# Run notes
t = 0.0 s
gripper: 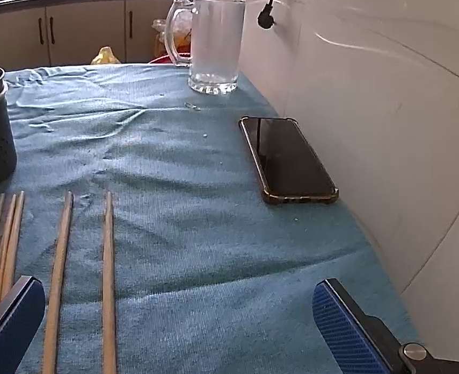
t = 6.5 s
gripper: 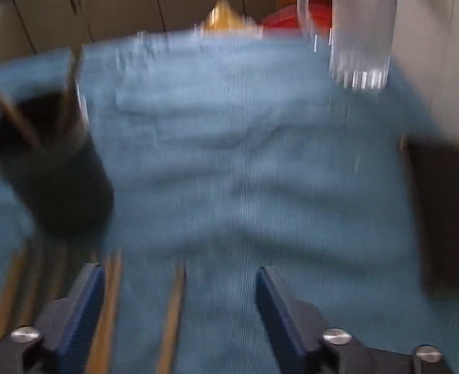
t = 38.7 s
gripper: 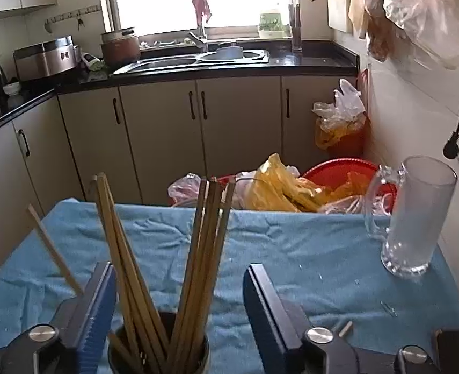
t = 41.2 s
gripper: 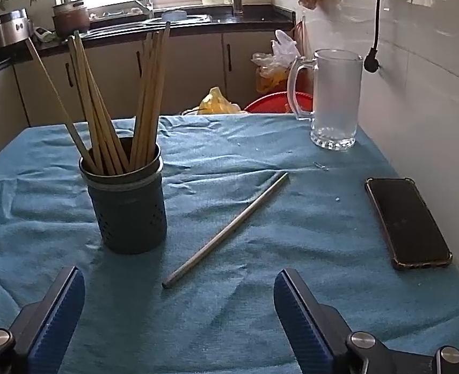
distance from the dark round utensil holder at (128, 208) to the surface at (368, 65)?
I'd say 64.2 cm.
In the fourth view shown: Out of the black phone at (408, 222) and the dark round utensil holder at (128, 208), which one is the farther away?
I think the black phone.
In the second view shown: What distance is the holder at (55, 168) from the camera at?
19.4 cm or so.
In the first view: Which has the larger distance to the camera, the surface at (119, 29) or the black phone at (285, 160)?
The surface at (119, 29), I'd say.
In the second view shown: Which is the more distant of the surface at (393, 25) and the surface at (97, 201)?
The surface at (393, 25), I'd say.
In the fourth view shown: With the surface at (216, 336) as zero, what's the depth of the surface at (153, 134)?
Roughly 6.6 cm farther from the camera.
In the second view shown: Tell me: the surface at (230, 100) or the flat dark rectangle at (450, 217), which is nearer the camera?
Going with the flat dark rectangle at (450, 217).
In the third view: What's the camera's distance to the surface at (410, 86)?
About 77.3 cm.
